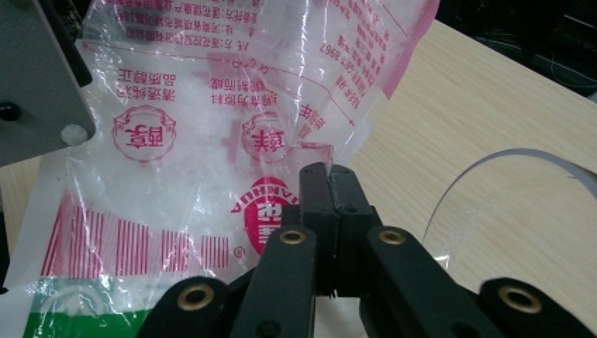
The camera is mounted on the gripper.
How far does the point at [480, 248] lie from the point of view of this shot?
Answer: 25.2 centimetres.
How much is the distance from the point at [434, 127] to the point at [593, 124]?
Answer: 18.9 centimetres.
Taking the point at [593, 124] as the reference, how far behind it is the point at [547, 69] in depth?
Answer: 112.9 centimetres.
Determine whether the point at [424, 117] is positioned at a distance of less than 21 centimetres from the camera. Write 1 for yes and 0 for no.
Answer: 0
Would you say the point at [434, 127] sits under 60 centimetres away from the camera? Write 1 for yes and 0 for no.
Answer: 1
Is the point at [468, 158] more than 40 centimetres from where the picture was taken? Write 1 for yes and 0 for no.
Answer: 0
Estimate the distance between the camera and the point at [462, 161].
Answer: 30.9 centimetres.
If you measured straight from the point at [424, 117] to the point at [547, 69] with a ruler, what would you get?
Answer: 161.3 centimetres.
